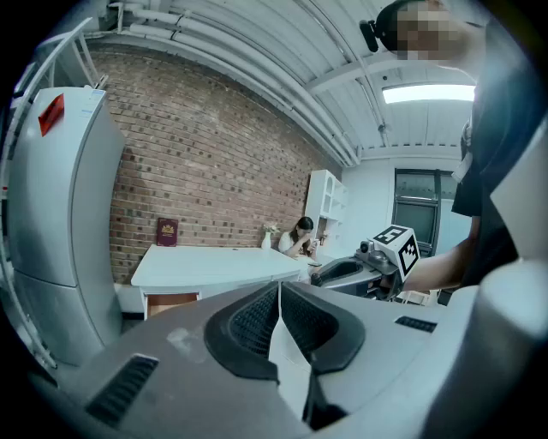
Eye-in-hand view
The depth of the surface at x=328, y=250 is 1.789m.
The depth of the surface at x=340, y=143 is 1.975m.
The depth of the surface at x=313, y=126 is 1.687m.
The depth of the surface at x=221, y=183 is 1.158m.
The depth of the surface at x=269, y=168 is 1.486m.
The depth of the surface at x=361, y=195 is 2.390m.
